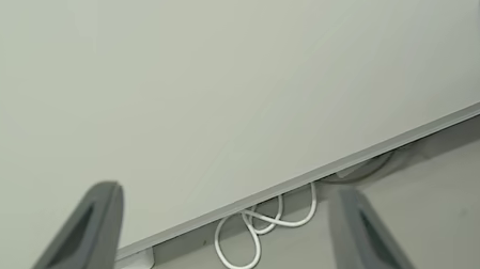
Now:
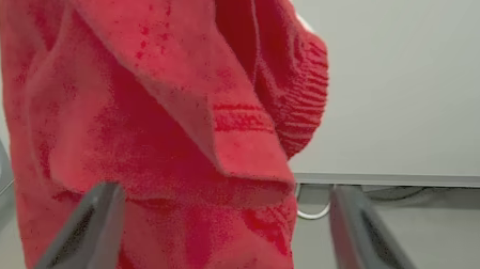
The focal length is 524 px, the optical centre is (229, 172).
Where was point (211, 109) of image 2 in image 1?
moved
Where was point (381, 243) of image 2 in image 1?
on the gripper
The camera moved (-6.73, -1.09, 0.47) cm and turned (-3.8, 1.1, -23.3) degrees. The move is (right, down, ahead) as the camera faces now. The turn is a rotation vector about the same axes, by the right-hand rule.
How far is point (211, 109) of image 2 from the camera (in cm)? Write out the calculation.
Same point in image 1: it moved, so can't triangulate
Estimated depth ≈ 9.3 cm
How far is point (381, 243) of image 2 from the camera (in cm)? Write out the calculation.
Same point in image 1: it moves with the camera, so can't triangulate
Estimated depth ≈ 8.8 cm
